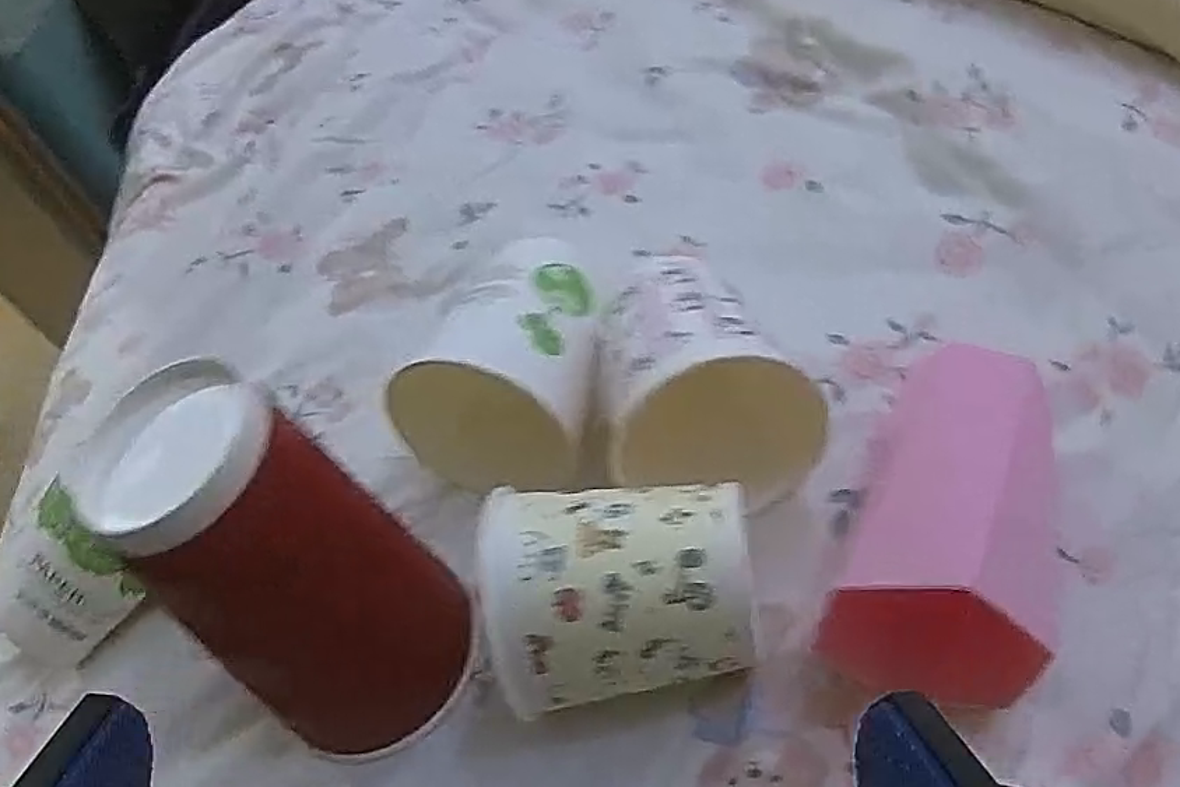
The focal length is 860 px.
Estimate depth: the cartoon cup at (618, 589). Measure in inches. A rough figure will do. 9 in
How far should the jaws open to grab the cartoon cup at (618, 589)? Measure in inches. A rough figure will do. 3 in
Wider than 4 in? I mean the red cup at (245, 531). no
